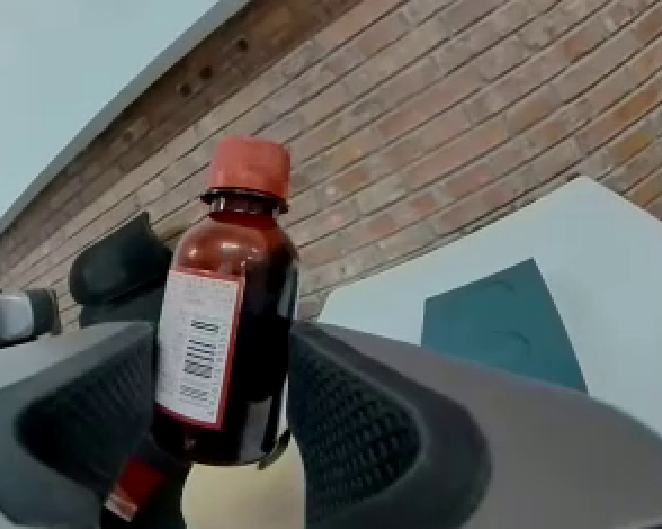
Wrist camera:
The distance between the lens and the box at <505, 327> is 38.1cm.
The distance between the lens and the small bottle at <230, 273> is 9.3cm.
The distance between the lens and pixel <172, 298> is 9.4cm.
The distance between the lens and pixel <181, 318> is 9.4cm.
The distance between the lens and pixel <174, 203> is 89.0cm.
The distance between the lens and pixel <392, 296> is 73.0cm.
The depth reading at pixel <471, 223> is 78.6cm.
